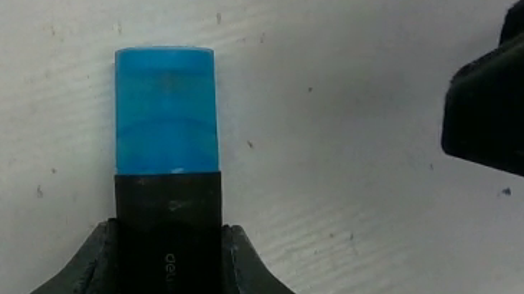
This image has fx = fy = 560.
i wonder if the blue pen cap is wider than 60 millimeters No.
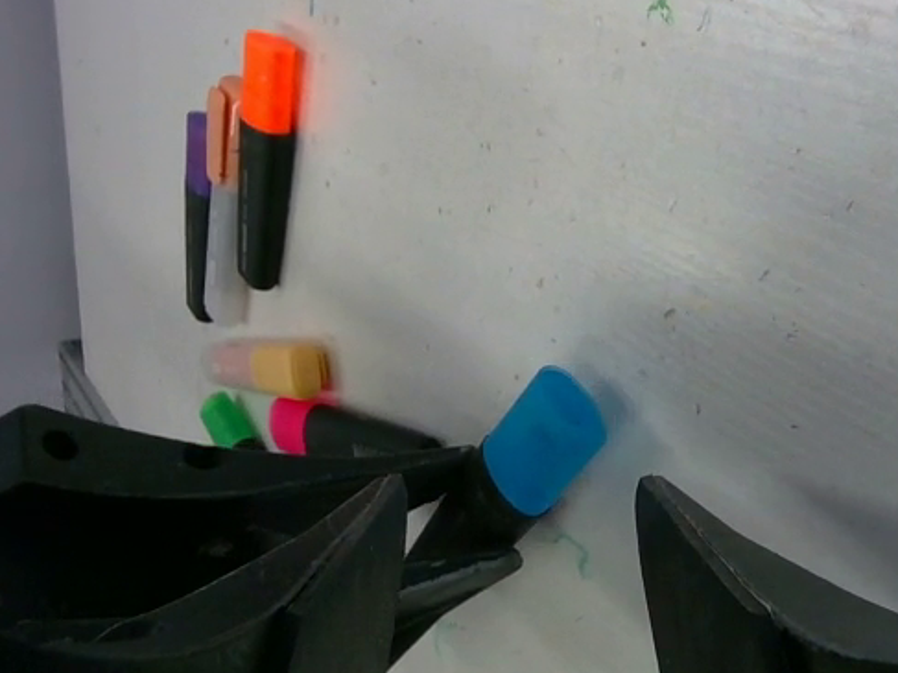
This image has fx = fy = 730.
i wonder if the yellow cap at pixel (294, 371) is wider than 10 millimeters Yes.
